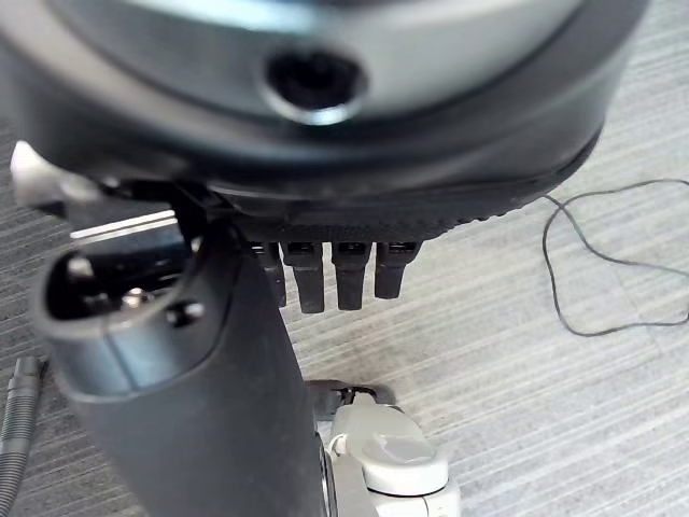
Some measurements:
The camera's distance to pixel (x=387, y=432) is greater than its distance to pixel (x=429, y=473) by 2 in.
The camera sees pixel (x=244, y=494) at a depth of 3 in.
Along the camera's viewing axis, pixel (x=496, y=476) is 23 in out.
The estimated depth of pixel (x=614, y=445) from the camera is 23 in.
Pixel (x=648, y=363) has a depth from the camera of 24 in.
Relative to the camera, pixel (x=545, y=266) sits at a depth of 26 in.
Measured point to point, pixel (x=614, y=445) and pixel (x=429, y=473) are 20 in apart.
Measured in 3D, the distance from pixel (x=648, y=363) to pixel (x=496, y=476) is 14 in.
